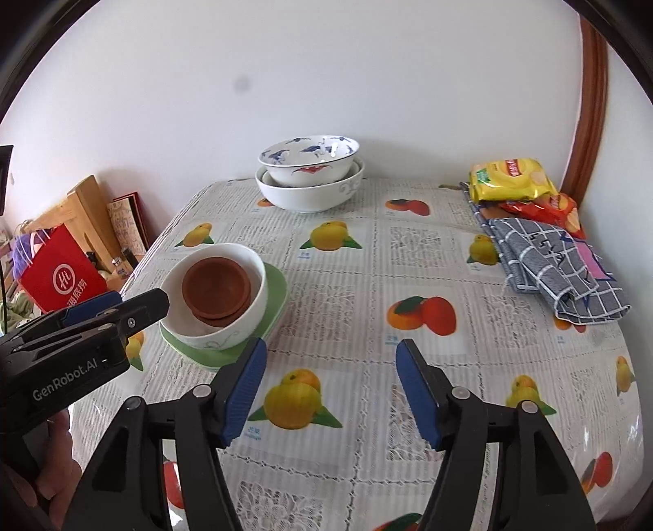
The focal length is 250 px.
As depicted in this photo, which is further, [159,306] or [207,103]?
[207,103]

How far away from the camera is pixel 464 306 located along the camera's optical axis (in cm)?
28.2

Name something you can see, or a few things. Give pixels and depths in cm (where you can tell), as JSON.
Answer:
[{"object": "brown clay bowl", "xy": [216, 288], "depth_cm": 24.7}, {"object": "white bowl", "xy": [255, 294]}, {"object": "green plate", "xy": [276, 292], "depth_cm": 26.1}, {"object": "checked grey cloth", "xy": [559, 262]}]

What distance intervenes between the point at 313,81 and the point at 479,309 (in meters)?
0.511

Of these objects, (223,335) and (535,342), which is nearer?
(223,335)

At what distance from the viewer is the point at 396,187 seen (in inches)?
19.43

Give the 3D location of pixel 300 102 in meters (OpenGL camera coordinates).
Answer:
(-0.065, 0.371, -0.435)

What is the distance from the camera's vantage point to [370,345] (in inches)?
10.20

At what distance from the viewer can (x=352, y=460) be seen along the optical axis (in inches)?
7.00

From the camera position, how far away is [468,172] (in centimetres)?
48.6

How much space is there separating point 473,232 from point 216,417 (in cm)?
44.3

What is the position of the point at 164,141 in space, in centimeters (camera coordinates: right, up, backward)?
(-45.3, 37.1, -49.3)

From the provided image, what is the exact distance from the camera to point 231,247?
26.7 cm

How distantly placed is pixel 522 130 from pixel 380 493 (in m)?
0.707

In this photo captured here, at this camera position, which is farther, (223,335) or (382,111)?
(382,111)

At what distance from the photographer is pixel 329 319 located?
283 millimetres

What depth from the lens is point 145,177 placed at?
1.853 ft

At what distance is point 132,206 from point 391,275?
0.788m
